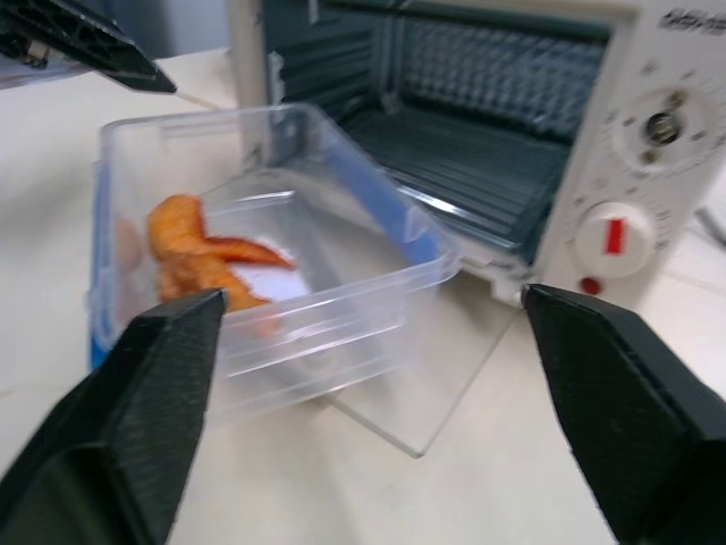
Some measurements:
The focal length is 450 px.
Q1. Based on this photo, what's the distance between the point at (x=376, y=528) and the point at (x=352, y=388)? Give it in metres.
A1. 0.075 metres

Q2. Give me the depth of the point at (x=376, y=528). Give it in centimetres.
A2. That's 19.3 centimetres.

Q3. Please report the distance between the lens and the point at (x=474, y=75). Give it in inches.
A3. It's about 17.3 inches away.

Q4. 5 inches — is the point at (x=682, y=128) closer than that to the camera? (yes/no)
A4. No.

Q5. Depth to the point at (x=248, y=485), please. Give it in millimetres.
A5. About 211 millimetres from the camera.

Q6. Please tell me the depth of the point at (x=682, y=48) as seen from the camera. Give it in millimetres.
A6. Approximately 188 millimetres.

